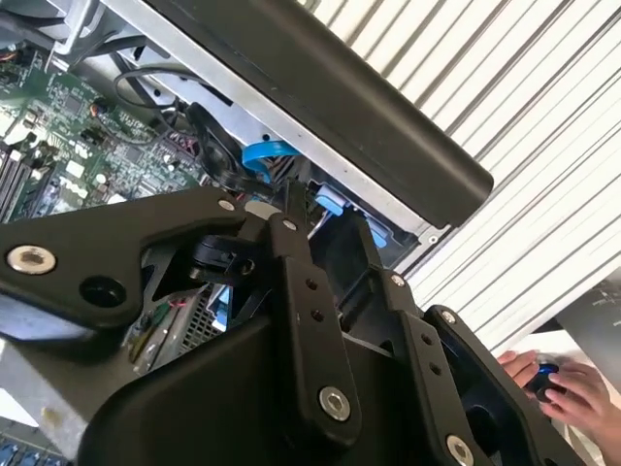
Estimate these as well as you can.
Input: How much more remote from the camera is pixel 339,230 than pixel 383,311 in centimetres?
Output: 4 cm behind.
Input: How far does pixel 588,30 lie from the point of view of this shot in centimetres?
Output: About 30 cm from the camera.
Input: Is the gap between the camera and pixel 321,324 smaller than 3 cm?
Output: no
Input: Which is the more distant of pixel 435,51 and pixel 339,103?
Output: It's pixel 435,51.
